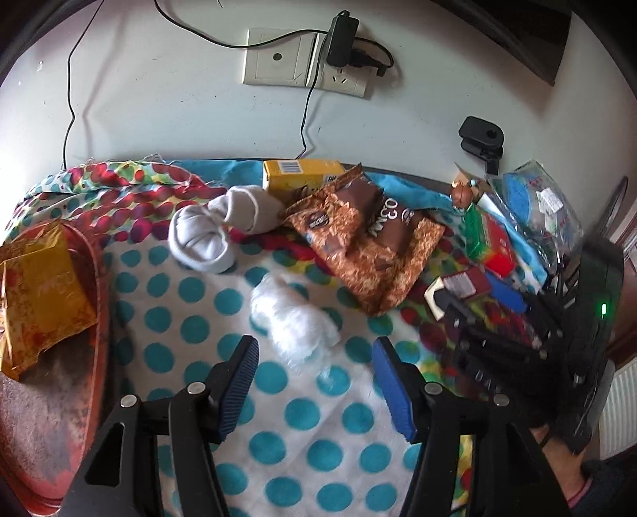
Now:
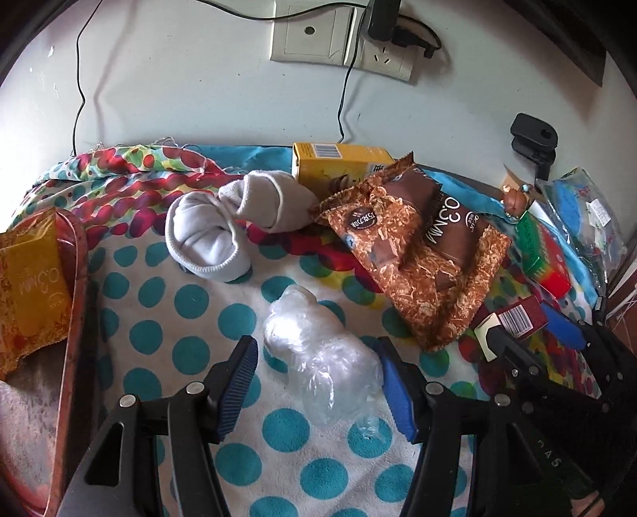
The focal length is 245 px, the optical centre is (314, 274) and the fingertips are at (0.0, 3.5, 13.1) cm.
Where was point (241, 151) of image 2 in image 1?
[219, 165]
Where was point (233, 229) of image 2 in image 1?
[223, 233]
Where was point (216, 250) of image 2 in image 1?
[211, 249]
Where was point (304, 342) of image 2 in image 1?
[279, 315]
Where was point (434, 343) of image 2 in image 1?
[377, 310]
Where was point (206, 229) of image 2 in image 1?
[202, 234]
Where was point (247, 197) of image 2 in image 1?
[231, 208]
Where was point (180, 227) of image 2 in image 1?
[183, 233]
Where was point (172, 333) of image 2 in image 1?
[179, 314]
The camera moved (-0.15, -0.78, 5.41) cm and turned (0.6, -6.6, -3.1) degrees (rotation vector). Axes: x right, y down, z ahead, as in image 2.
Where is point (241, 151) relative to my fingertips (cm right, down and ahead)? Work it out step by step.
In image 1: (219, 165)
Lens distortion: too large to triangulate
Depth by eye ~ 25.0 cm
Right of the camera ~ -8.4 cm
Down from the camera ~ -14.4 cm
From the fingertips = (right, down, depth) - fingertips = (-8.4, -14.4, 25.0) - (0.0, 3.5, 13.1) = (-8.4, -17.9, 11.9) cm
Between the fingers? no
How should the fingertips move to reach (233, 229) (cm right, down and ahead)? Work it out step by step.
In image 1: (223, 233)
Lens distortion: too large to triangulate
Depth by eye ~ 13.6 cm
Right of the camera ~ -4.7 cm
Down from the camera ~ -2.6 cm
From the fingertips = (right, down, depth) - fingertips = (-4.7, -2.6, 13.6) - (0.0, 3.5, 13.1) = (-4.7, -6.1, 0.5) cm
Between the fingers? no
